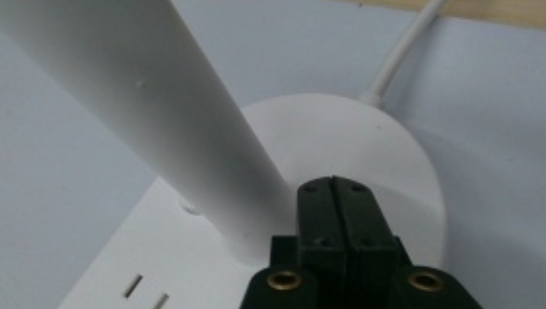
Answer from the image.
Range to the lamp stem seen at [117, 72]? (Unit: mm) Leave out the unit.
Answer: 64
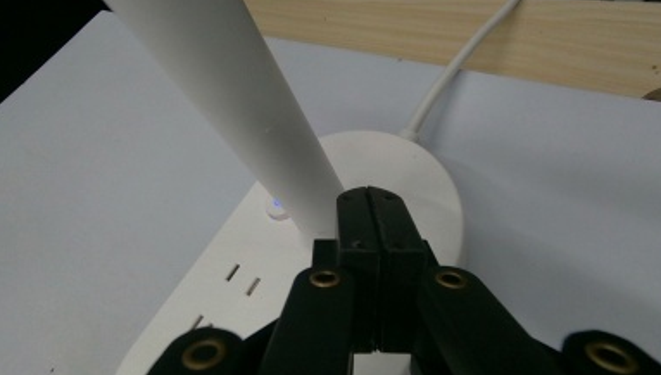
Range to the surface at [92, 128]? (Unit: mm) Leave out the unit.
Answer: 313
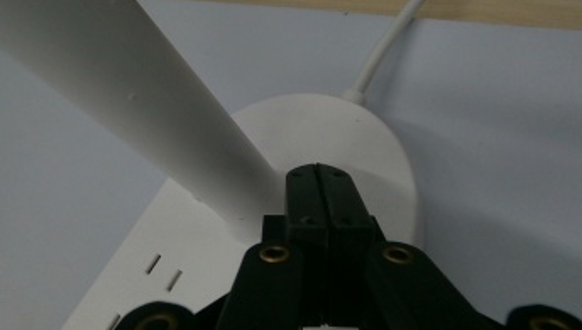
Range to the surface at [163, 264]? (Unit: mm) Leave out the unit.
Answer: 130
